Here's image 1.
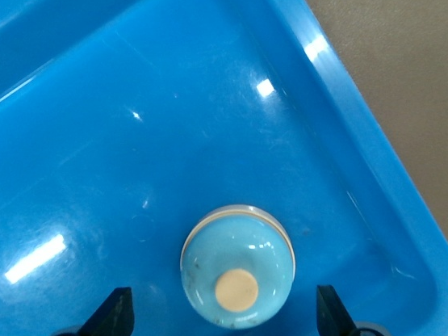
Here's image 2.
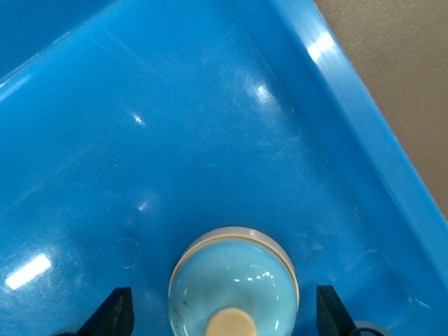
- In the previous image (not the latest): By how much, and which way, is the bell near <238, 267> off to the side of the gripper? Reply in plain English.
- Roughly 0.7 centimeters right for the bell near <238, 267>.
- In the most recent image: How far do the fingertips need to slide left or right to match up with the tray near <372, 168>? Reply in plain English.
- About 6.3 centimeters right.
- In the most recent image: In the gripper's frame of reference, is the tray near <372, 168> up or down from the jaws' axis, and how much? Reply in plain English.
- It's 6.7 centimeters up.
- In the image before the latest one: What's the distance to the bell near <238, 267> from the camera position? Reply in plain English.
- It's 14.8 centimeters away.
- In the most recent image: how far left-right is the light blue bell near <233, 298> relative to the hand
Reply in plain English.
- It's 0.6 centimeters right.
